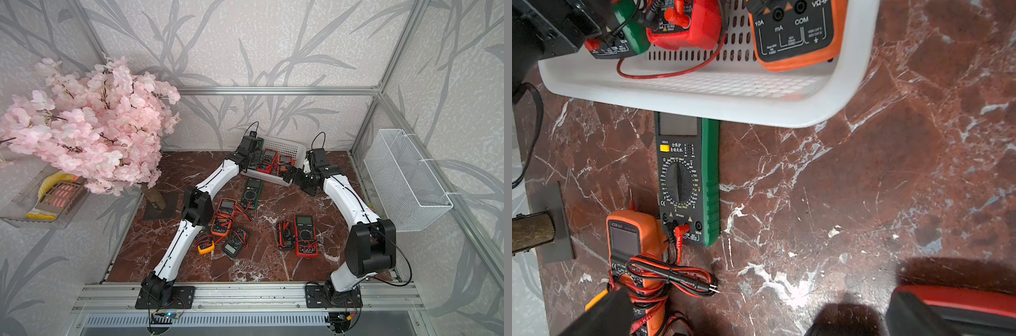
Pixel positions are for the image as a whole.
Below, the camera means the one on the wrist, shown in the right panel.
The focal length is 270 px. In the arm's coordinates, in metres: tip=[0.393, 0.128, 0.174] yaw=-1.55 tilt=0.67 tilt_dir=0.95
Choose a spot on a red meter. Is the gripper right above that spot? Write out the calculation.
Red meter: at (989, 323)
Going straight down, the gripper lands at: (862, 195)
Offset right in the picture: about 0.085 m
Offset up in the picture: about -0.060 m
Picture right, in the arm's axes = (cos(yaw), sin(yaw)) = (cos(-1.55), sin(-1.55)) = (0.021, -1.000)
Picture up, in the arm's axes = (-sin(yaw), cos(yaw)) = (1.000, 0.021)
Move = offset right * picture right + offset up * picture up = 0.085 * (0.021, -1.000) + (-0.060) * (1.000, 0.021) = (-0.058, -0.086) m
Target = tip + move = (0.393, 0.128) + (-0.058, -0.086) = (0.335, 0.042) m
Distance to move = sqrt((-0.058)^2 + (-0.086)^2) = 0.104 m
Lined up (within 0.02 m)? 0.104 >= 0.02, so no
